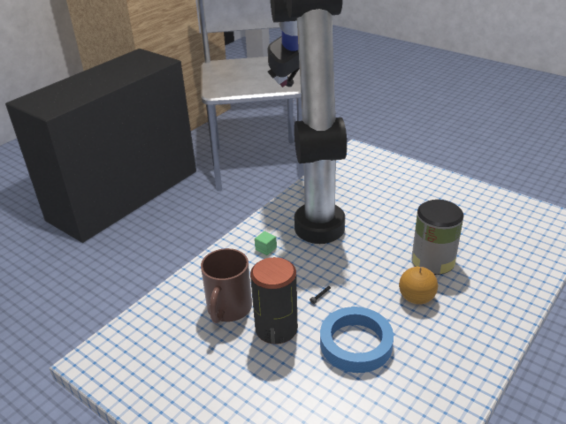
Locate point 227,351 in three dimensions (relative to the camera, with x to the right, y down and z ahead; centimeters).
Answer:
(-8.3, 20.8, 89.0)

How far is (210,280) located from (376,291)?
0.279 metres

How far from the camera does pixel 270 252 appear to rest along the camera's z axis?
1.067m

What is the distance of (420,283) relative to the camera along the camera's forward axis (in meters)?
0.920

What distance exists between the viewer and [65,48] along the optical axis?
323.0 centimetres

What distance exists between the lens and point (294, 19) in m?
1.033

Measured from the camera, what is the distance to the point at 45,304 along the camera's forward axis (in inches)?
85.06

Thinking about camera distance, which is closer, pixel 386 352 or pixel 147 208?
pixel 386 352

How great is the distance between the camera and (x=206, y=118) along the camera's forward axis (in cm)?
324.7

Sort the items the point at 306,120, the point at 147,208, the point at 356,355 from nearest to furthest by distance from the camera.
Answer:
the point at 356,355, the point at 306,120, the point at 147,208

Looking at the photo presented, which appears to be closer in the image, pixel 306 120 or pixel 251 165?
pixel 306 120

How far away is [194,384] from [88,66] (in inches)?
99.51

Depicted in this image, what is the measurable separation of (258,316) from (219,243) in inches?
10.11

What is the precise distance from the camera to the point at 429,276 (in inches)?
36.55

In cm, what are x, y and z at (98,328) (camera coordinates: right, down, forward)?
(-63.7, 40.2, 205.7)

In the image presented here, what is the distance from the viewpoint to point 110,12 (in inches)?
105.59

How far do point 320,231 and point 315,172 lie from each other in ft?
0.376
